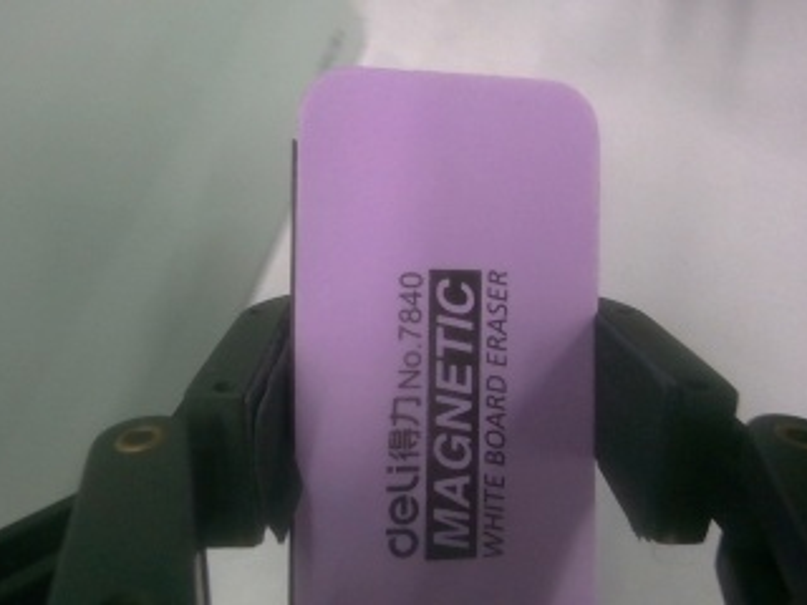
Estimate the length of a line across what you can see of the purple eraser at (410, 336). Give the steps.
Physical span ≈ 4.8 cm
Endpoints: (296, 336), (591, 336)
Span in the image = 591 − 296 = 295 px
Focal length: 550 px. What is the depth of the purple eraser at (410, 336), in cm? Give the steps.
Depth = focal length × physical span / span in the image = 550 × 4.8 / 295 = 8.9 cm
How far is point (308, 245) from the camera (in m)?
0.085
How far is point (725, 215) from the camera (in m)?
0.191
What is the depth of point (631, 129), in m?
0.203
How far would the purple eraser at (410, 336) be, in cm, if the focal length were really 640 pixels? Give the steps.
Depth = focal length × physical span / span in the image = 640 × 4.8 / 295 = 10.4 cm
